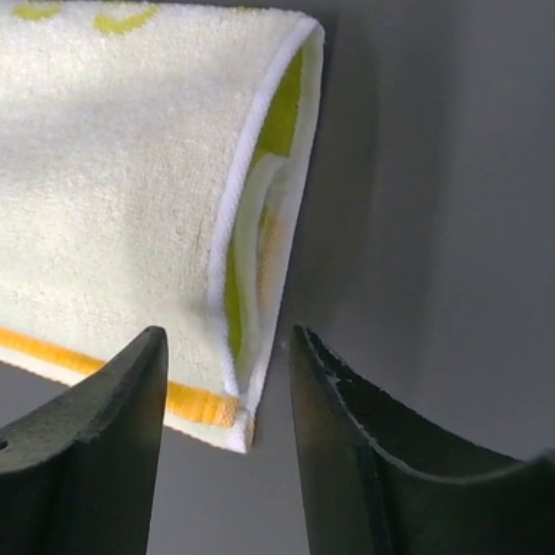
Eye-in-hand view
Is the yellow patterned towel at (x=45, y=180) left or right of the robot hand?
left
